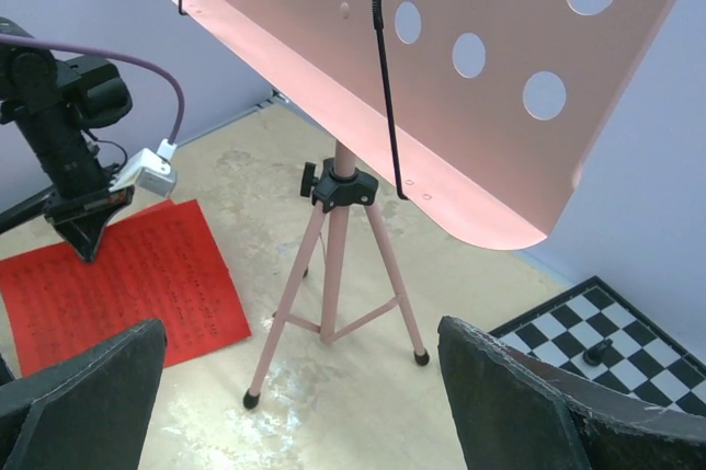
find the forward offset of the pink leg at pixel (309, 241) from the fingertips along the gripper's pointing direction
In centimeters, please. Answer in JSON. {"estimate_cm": 25.8}
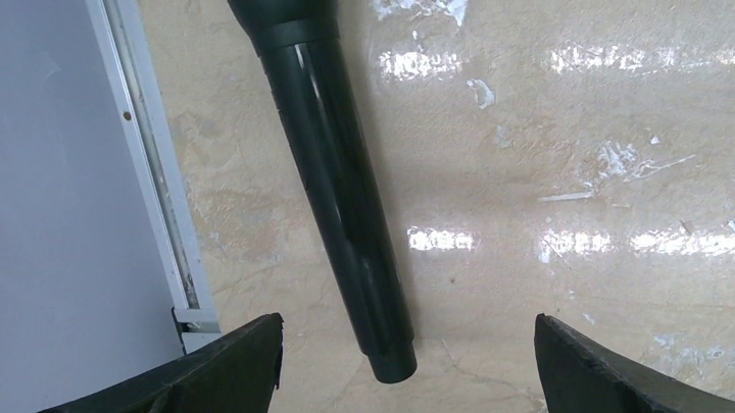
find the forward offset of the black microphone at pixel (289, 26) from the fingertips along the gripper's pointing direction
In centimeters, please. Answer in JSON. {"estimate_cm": 9.8}
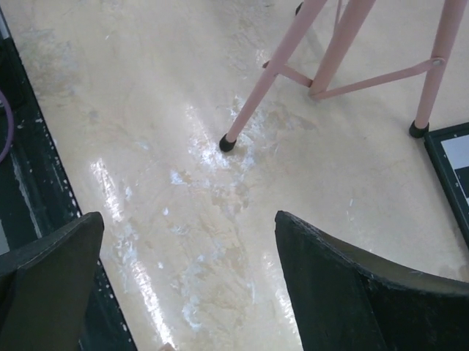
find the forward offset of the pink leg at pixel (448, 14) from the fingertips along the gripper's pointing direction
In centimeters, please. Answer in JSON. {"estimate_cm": 16.7}
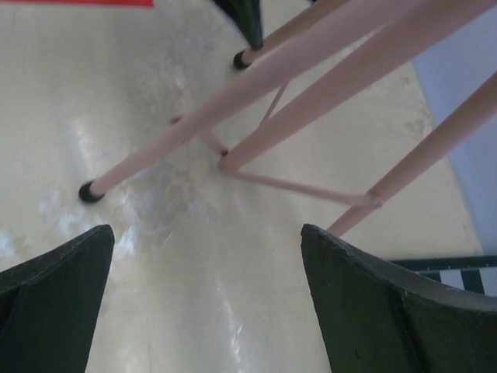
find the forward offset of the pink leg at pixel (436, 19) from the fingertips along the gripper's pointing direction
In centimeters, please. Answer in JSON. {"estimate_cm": 4.9}
